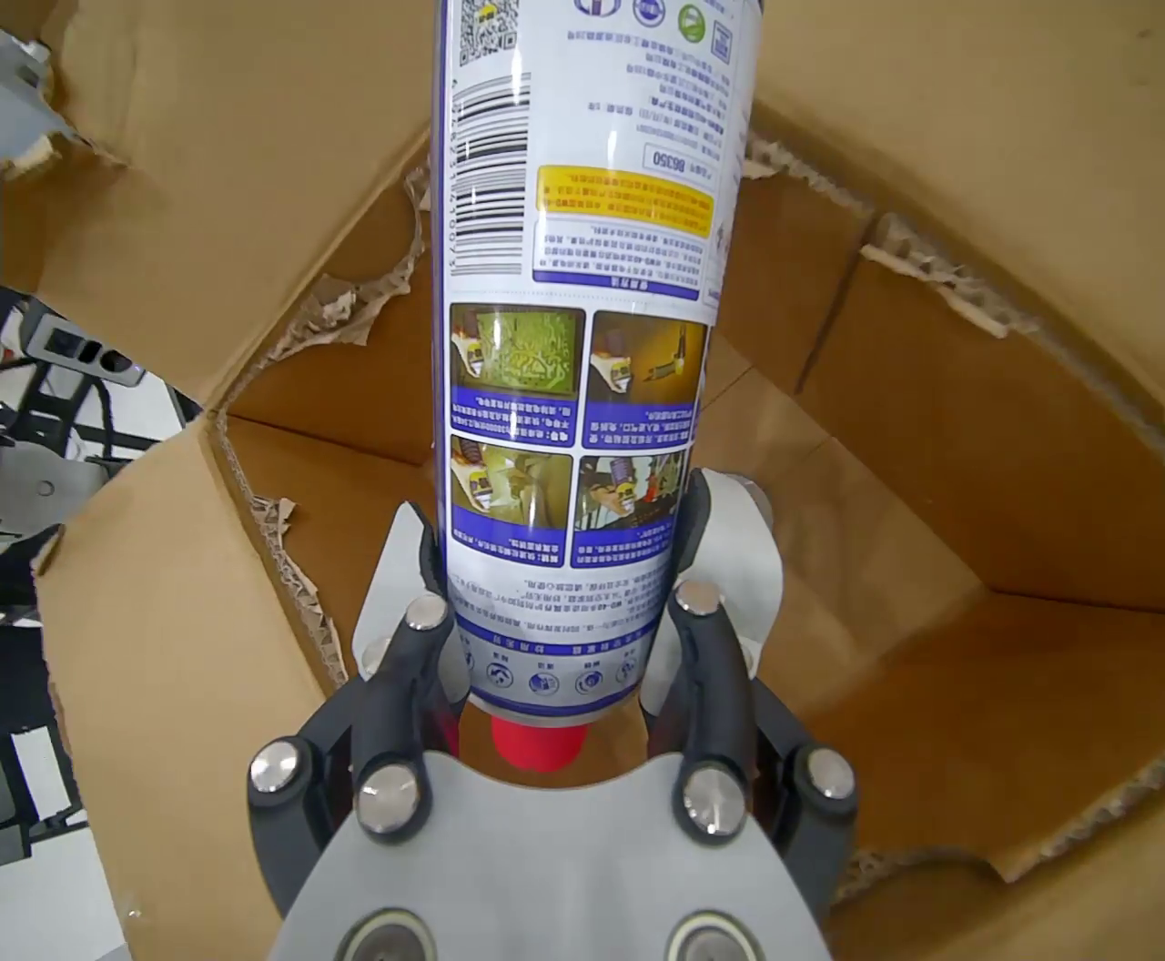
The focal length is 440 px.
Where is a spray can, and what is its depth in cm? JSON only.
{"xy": [582, 273], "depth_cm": 7.1}
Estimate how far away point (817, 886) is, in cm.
5.6
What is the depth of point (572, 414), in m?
0.078
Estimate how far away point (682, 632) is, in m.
0.080
